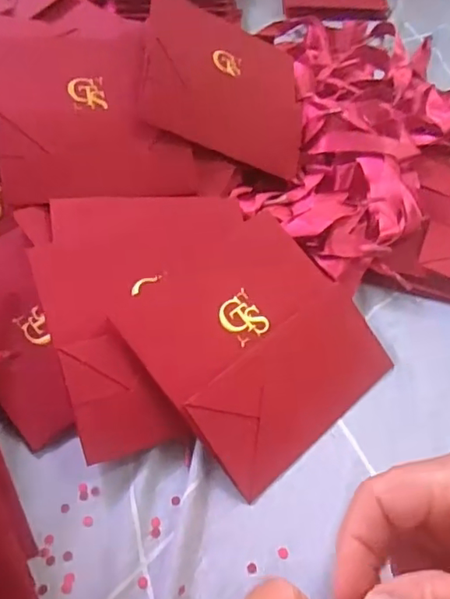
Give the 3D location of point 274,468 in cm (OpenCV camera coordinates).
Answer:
(2.9, 10.0, 32.8)

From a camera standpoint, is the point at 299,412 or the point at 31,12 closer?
the point at 299,412

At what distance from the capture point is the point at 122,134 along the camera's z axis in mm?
425

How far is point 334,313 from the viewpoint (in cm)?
37.6

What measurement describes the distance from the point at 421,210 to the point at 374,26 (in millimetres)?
372

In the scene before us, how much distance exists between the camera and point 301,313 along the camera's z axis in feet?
1.215

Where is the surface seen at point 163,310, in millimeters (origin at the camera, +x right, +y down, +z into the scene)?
(-39, 7, 352)

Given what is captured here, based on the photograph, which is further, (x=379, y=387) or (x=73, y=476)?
(x=379, y=387)

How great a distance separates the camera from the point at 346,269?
0.405 m

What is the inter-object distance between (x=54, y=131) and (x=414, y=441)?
1.083 feet

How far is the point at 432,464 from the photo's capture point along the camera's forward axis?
212 mm

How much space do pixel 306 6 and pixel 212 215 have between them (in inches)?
21.17

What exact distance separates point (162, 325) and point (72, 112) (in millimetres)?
191

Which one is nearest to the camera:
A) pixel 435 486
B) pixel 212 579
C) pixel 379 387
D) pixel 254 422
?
pixel 435 486

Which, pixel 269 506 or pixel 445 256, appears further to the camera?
pixel 445 256

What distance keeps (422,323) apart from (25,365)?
27.7 centimetres

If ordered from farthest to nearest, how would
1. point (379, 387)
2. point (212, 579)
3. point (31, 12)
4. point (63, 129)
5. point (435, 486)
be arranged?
point (31, 12)
point (63, 129)
point (379, 387)
point (212, 579)
point (435, 486)

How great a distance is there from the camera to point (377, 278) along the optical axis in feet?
1.426

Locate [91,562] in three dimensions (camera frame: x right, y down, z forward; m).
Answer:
(-0.072, 0.141, 0.299)

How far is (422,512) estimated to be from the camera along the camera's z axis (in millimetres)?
209

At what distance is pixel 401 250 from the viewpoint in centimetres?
43.1

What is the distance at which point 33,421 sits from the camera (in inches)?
13.60

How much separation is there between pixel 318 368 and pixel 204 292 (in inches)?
3.49
